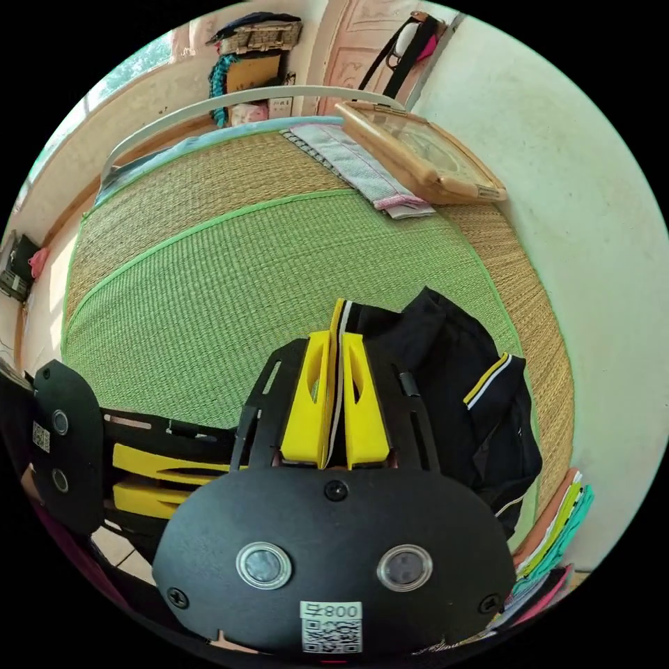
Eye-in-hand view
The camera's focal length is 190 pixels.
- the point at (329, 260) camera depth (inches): 8.7
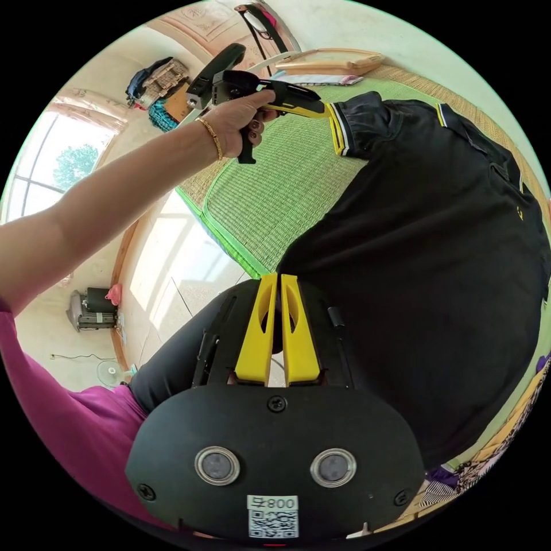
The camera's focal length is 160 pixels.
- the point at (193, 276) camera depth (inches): 35.6
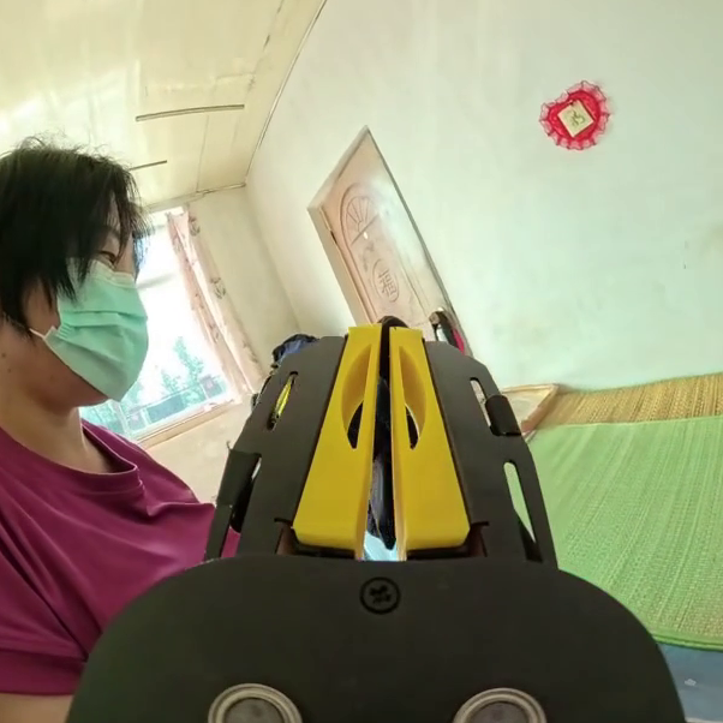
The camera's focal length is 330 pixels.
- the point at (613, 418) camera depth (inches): 39.2
